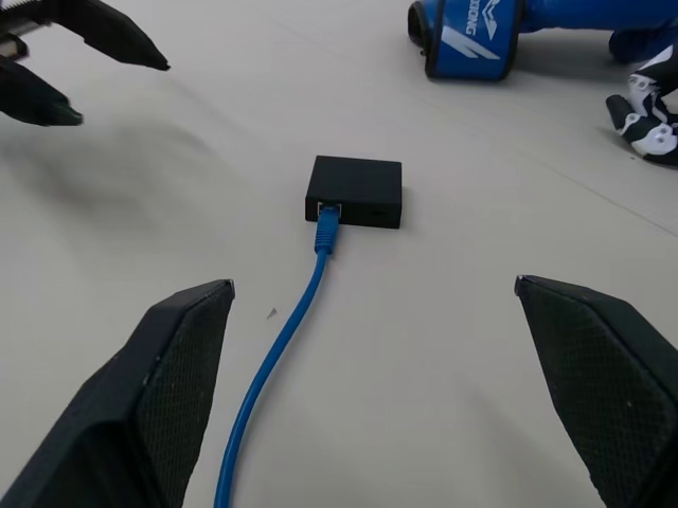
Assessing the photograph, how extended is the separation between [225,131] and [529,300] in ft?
0.936

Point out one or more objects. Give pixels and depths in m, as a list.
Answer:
- plug (327,223): 0.239 m

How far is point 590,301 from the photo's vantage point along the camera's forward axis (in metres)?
0.076

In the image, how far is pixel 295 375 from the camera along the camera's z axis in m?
0.182

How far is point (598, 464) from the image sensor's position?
0.071 meters

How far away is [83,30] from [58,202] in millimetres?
119

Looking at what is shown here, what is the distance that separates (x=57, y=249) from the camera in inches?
9.15

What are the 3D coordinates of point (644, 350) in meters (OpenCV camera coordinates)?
(0.049, 0.015, 0.064)

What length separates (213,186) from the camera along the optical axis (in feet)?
0.914

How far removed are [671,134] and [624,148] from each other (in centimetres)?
3.4

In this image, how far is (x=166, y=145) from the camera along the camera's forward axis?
12.25 inches

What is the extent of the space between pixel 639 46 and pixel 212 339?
50.9 centimetres

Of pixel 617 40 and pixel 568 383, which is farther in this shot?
pixel 617 40

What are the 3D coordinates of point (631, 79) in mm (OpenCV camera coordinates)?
(239, -137, 329)

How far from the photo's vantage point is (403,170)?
0.301 metres

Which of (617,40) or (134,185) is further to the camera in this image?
(617,40)

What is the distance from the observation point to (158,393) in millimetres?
61

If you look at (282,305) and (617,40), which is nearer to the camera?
(282,305)
